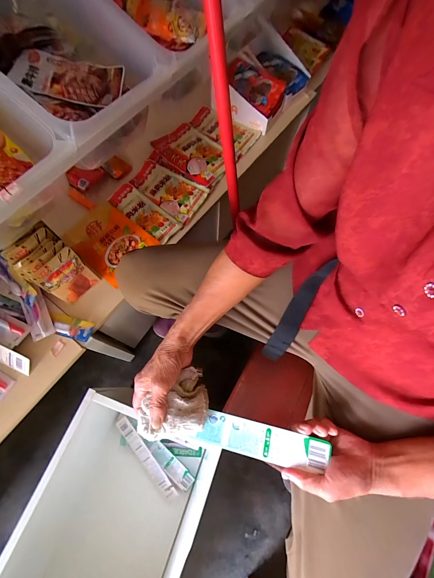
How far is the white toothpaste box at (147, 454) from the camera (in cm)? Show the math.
Edge pixels: (118, 418), (173, 498)
Actual span ≈ 25.7 cm
Span in the image = √((173 − 118)² + (498 − 418)²) = 97 px
Focal length ≈ 250 px
Distance from the camera = focal length × actual span / span in the image = 250 × 25.7 / 97 = 66.2 cm
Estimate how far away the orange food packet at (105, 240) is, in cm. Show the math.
Edge pixels: (63, 235), (117, 288)
Actual span ≈ 17.7 cm
Span in the image = √((117 − 63)² + (288 − 235)²) = 76 px
Distance from the camera = focal length × actual span / span in the image = 250 × 17.7 / 76 = 58.2 cm
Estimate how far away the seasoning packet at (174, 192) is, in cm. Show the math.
Edge pixels: (142, 167), (198, 209)
Actual span ≈ 18.5 cm
Span in the image = √((198 − 142)² + (209 − 167)²) = 70 px
Distance from the camera = focal length × actual span / span in the image = 250 × 18.5 / 70 = 66.1 cm
